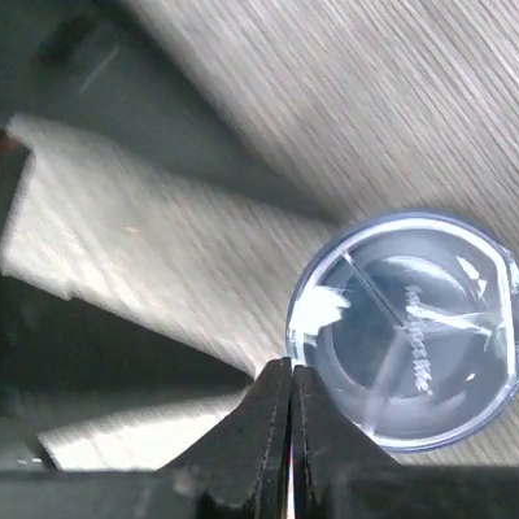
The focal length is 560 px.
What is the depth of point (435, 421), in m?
0.176
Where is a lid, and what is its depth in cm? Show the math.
Location: (409, 323)
Edges: (335, 241), (503, 409)
Size in pixels = √((503 - 335)² + (409 - 241)²) = 238 px
Actual size ≈ 7.6 cm
Distance from the camera = focal length × actual size / size in pixels = 560 × 7.6 / 238 = 17.9 cm
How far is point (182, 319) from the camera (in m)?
0.220
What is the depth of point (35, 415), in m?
0.124
